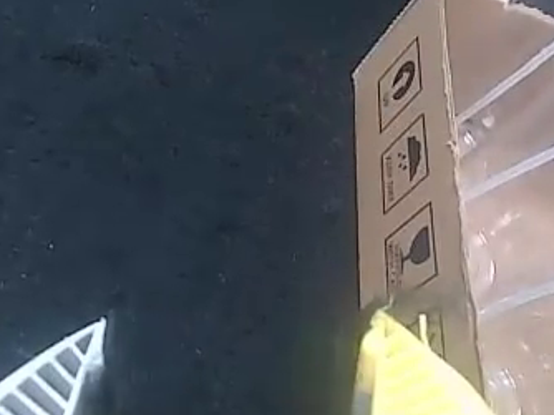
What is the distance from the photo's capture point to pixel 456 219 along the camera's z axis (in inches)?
7.77

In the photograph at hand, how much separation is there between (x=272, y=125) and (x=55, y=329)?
10.8cm

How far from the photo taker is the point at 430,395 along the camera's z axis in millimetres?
117

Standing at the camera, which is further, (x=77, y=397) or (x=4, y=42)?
(x=4, y=42)

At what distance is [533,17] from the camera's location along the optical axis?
0.801 ft

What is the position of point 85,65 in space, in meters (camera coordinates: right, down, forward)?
(-0.061, -0.045, 0.236)

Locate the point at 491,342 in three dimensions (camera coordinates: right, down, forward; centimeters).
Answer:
(6.9, 4.4, 25.1)

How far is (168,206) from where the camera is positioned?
0.223m

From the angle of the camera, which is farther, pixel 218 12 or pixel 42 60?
pixel 218 12

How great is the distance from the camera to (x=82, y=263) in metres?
0.201

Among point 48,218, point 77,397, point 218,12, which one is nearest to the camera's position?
point 77,397

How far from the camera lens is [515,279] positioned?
27.1 centimetres

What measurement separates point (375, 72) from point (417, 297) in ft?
0.326

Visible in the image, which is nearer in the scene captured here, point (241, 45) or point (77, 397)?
point (77, 397)

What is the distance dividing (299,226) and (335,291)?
0.024 metres

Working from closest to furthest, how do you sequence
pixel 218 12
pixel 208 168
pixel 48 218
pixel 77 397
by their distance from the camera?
pixel 77 397 < pixel 48 218 < pixel 208 168 < pixel 218 12

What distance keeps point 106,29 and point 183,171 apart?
58 millimetres

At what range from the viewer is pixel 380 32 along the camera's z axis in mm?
313

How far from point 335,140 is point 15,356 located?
137 millimetres

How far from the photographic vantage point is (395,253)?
0.223 metres

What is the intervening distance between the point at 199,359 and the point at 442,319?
0.064 metres

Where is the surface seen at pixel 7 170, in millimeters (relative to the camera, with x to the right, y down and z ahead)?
(-75, -11, 205)

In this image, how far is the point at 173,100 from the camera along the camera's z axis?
0.246 m
